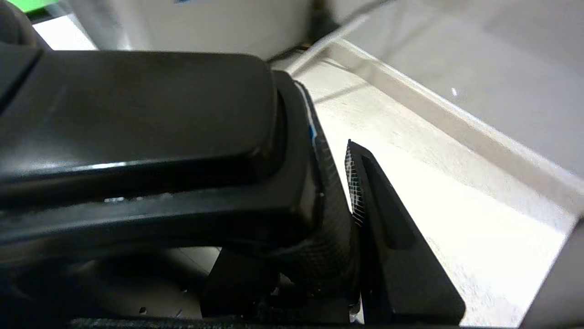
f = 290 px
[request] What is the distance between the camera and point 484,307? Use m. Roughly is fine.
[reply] Roughly 0.35 metres.
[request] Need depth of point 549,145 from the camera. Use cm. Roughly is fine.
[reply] Roughly 42 centimetres.
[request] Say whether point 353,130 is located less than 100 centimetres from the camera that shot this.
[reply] Yes.
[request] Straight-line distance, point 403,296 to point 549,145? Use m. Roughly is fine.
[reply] Roughly 0.50 metres.
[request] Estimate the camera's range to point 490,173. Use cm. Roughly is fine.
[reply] Roughly 47 centimetres.
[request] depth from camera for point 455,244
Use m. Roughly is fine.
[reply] Roughly 0.40 metres.
